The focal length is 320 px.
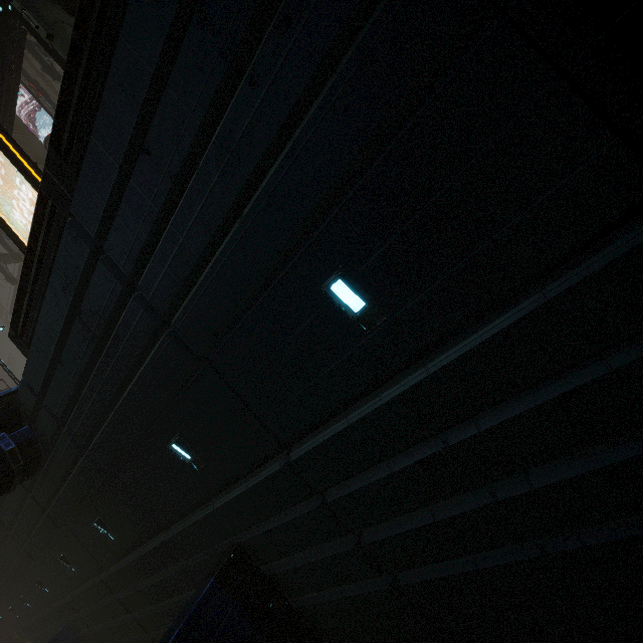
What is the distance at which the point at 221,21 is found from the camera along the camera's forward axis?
3670 millimetres

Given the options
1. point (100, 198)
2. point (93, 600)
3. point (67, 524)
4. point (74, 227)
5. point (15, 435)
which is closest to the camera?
point (100, 198)

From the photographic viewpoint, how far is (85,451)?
9320 millimetres

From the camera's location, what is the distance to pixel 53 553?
46.2ft

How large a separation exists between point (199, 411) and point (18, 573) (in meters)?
20.9

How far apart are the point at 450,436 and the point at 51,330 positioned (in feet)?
28.5

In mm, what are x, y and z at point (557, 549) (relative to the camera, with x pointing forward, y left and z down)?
(4141, -3034, 2931)

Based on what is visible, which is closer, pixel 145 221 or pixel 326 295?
pixel 326 295

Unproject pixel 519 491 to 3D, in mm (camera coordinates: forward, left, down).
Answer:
(4082, -2519, 2162)

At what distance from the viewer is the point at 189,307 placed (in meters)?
5.39

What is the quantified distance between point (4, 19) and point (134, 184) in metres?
11.5

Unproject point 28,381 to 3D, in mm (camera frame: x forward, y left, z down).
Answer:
(8883, 8092, 1652)

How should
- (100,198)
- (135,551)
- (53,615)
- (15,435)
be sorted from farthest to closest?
(53,615)
(135,551)
(15,435)
(100,198)

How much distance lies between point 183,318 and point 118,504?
787cm

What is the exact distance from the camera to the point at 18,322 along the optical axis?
921 centimetres

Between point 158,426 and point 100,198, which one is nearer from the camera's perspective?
point 100,198

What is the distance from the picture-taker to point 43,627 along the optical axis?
758 inches

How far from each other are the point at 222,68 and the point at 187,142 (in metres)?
1.01

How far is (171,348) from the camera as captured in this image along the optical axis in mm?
5926

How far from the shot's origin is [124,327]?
6.30m

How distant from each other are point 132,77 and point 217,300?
322 cm

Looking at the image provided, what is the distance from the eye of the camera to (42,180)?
6520mm

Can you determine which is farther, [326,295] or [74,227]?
[74,227]
